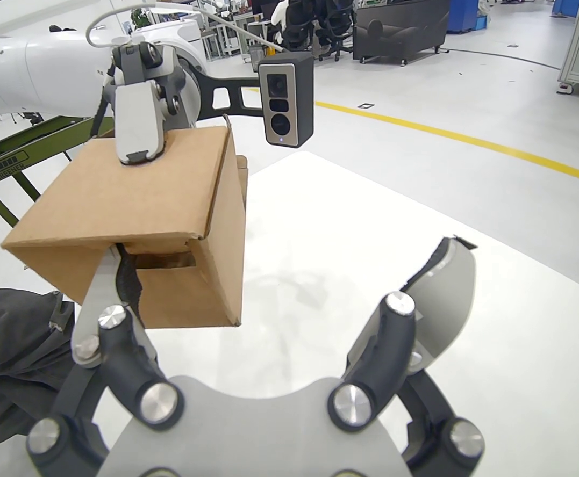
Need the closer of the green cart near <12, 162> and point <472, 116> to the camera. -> green cart near <12, 162>
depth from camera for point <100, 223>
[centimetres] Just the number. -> 9
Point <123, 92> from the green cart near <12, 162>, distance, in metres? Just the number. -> 0.75
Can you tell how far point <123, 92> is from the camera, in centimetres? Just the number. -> 12
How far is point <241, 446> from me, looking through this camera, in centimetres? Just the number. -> 5
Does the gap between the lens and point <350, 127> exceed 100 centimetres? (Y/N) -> Y
